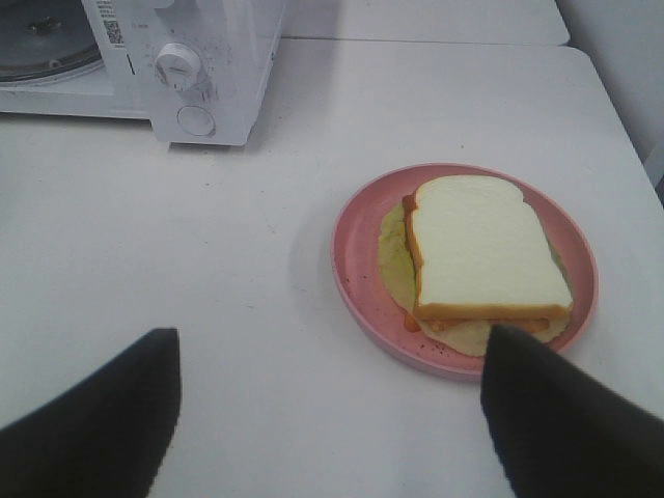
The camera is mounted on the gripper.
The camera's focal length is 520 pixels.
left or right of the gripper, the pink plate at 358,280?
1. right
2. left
1.
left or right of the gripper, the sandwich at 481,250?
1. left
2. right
2.
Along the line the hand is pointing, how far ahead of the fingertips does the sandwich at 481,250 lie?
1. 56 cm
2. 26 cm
2.
